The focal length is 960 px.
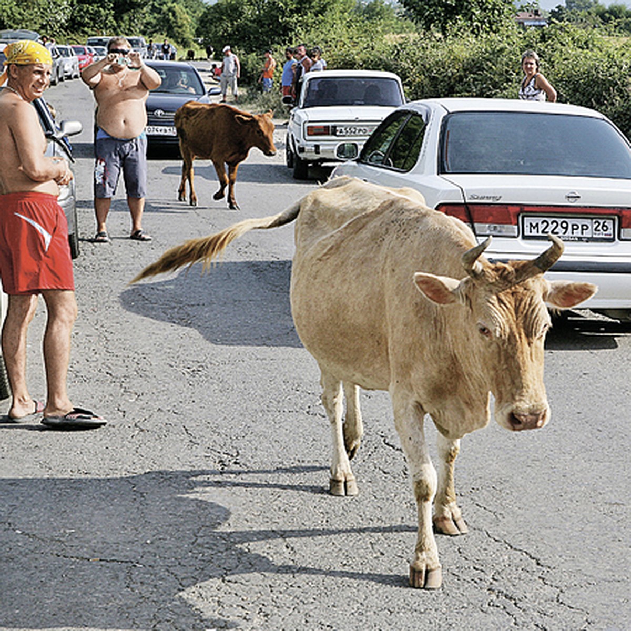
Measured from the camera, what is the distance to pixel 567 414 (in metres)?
6.32

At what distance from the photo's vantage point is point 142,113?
11.5 metres

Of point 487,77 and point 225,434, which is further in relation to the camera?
point 487,77

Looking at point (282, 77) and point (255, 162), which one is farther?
point (282, 77)

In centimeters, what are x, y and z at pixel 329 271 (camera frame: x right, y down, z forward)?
(8, -23, 500)

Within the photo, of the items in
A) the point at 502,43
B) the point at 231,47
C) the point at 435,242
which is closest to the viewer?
the point at 435,242

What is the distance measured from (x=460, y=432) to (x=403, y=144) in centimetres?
498

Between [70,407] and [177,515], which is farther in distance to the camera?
[70,407]

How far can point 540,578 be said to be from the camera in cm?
418

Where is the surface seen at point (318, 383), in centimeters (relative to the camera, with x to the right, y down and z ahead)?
(2, 49, 692)

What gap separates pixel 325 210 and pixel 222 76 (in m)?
33.4

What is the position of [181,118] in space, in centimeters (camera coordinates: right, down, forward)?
(-214, -314, 1523)

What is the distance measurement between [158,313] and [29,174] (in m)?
3.14

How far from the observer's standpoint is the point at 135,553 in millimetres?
4379

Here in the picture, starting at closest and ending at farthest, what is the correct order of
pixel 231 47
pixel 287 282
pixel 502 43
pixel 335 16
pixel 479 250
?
pixel 479 250, pixel 287 282, pixel 502 43, pixel 335 16, pixel 231 47

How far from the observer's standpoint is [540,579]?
417 cm

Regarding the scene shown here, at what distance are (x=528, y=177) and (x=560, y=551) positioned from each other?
388 cm

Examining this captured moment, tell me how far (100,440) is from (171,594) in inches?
79.7

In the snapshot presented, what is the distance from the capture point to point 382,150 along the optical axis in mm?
9328

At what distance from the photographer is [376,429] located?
606 centimetres

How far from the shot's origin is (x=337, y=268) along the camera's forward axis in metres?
4.96

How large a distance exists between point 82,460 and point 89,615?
5.87 feet

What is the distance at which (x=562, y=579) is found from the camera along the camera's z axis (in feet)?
13.7
